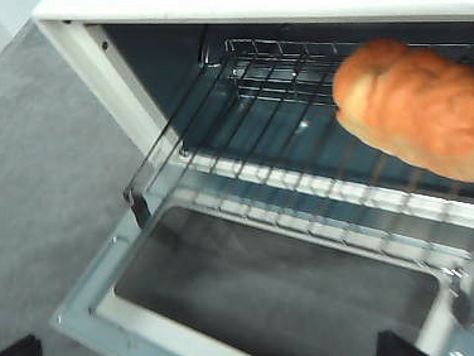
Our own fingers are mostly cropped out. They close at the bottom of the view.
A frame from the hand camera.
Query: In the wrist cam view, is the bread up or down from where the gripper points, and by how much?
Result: up: 1.8 cm
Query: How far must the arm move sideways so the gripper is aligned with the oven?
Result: right: 5.3 cm
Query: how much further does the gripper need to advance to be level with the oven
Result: 30.3 cm
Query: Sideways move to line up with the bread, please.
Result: right: 10.9 cm
